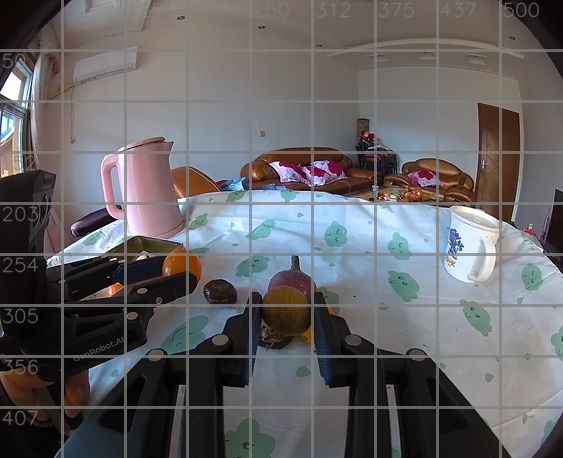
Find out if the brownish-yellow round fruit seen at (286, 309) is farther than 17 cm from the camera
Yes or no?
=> no
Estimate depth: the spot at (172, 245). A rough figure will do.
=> approximately 31 cm
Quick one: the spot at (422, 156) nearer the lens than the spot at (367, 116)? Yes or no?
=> yes
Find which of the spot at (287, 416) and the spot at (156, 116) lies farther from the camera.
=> the spot at (156, 116)
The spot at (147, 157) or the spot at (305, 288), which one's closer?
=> the spot at (305, 288)
